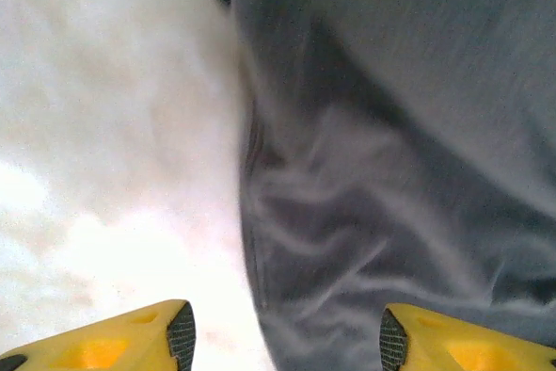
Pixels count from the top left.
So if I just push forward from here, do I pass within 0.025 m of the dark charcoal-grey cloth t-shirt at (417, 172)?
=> no
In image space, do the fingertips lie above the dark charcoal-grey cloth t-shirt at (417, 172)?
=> No.
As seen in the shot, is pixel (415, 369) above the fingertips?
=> No.
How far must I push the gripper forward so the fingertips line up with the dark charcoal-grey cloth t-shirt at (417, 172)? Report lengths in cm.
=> Around 7.6 cm to go.
